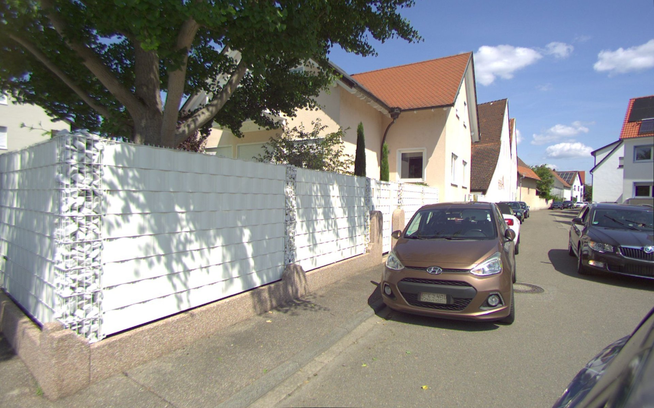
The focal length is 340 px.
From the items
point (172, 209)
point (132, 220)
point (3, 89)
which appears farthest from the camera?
point (3, 89)

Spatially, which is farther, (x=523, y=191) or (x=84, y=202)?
(x=523, y=191)

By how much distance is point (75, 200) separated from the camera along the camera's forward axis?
2654mm

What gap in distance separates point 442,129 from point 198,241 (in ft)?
40.5

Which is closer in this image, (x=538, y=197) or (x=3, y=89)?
(x=3, y=89)

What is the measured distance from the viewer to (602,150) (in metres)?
40.5

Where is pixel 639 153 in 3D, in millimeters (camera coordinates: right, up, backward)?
(25629, 3640, -27354)

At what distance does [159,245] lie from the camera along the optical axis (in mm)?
3301

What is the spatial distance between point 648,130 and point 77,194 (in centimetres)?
3685

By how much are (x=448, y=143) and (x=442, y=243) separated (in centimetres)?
1067

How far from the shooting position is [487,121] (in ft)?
104

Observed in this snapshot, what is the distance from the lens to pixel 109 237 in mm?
2826

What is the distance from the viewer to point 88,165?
272 cm

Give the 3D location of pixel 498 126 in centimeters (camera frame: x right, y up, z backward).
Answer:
(1582, 639, -3041)

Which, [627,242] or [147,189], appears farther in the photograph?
[627,242]

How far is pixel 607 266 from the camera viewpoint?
6.31m

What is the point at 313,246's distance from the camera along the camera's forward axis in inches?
222

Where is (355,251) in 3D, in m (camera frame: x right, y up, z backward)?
(0.70, -1.03, -7.07)

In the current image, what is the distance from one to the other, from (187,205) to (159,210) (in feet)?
1.07

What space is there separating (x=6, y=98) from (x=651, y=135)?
37.4m

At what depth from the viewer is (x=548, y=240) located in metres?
12.3

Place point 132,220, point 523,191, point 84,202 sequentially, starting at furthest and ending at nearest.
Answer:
point 523,191 → point 132,220 → point 84,202

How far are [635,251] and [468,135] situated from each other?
13552 mm
